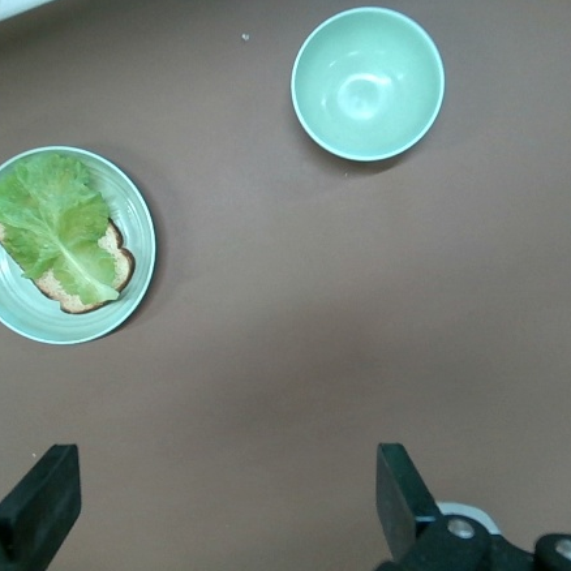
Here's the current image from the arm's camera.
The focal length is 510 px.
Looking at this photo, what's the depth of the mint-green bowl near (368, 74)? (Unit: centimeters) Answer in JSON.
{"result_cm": 48.1}

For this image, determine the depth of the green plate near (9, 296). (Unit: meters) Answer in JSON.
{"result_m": 0.525}

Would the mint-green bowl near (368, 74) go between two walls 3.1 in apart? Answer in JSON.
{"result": false}

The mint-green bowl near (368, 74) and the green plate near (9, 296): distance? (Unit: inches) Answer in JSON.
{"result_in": 16.8}

